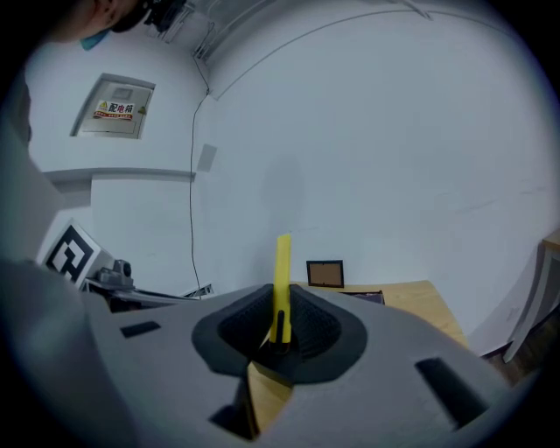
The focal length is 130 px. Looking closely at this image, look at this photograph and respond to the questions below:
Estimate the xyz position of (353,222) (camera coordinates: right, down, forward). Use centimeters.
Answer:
(26.1, 0.4, 43.8)

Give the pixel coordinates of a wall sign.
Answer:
[118,107]

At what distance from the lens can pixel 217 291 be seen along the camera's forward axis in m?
0.855

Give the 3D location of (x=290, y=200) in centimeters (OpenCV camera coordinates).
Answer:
(3.9, -9.0, 57.0)

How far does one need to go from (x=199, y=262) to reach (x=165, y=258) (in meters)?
0.225

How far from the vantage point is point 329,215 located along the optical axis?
484 mm

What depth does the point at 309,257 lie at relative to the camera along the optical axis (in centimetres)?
54.5

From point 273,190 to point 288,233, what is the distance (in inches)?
8.35

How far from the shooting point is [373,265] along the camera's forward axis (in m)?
0.408

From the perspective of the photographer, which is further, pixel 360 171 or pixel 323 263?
pixel 323 263

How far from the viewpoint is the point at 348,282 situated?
1.502 feet

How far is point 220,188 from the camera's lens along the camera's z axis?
822 millimetres

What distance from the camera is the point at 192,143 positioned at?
808mm

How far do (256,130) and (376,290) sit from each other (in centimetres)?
91.3

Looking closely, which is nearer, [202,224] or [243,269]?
[243,269]

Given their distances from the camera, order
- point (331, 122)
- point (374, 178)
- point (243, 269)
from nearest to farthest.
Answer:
1. point (374, 178)
2. point (331, 122)
3. point (243, 269)

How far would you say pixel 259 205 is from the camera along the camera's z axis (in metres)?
0.663

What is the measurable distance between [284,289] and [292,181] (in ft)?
1.663
